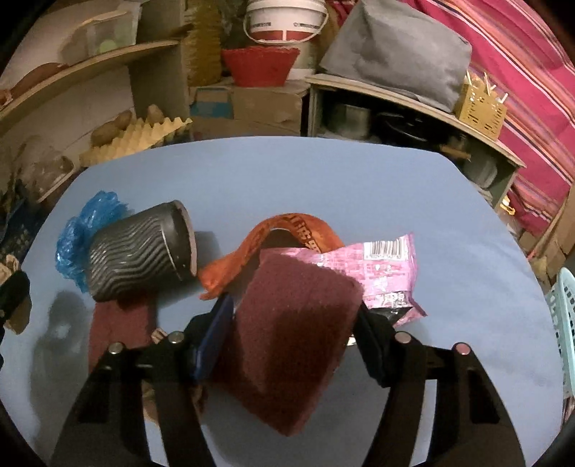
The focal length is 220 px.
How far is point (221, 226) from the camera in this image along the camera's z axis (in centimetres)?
18.9

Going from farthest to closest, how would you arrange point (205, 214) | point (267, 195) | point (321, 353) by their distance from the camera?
point (267, 195) → point (205, 214) → point (321, 353)

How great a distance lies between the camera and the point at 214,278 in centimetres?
13.5

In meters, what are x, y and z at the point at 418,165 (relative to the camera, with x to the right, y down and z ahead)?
(0.206, -0.112, 0.294)

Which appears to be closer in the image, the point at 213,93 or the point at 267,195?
the point at 267,195

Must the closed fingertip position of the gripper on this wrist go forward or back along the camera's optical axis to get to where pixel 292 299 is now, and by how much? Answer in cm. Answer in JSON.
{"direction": "back", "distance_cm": 2.8}

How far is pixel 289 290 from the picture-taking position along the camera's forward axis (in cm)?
10.4

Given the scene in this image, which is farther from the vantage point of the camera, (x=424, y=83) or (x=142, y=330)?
(x=424, y=83)

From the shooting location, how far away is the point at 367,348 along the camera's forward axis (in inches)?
3.12

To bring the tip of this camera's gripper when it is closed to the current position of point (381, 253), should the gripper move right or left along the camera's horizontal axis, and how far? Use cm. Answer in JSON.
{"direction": "right", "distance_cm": 5.2}

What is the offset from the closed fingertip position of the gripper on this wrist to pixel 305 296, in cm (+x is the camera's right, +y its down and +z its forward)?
(0.7, -0.8, -2.9)

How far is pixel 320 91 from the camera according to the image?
56.5 cm

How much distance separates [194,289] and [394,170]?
0.279 m

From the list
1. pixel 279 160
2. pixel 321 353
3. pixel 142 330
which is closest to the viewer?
pixel 321 353

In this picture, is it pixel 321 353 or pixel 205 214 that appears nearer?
pixel 321 353

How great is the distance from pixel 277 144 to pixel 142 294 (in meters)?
0.248

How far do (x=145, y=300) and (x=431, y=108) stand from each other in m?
0.746

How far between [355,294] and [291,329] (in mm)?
33

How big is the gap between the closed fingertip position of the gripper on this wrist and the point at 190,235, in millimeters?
76

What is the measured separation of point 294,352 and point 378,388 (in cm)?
7.0

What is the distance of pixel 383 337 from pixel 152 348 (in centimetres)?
8.9

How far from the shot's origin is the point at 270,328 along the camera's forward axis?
3.80 inches

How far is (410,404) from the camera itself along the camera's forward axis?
40 mm

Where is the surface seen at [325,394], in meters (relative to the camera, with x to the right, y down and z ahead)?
(0.022, 0.093, 0.103)

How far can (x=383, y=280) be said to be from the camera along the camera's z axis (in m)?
0.112

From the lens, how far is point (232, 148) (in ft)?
0.906

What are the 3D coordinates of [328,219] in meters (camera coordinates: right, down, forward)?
(0.036, -0.015, 0.201)
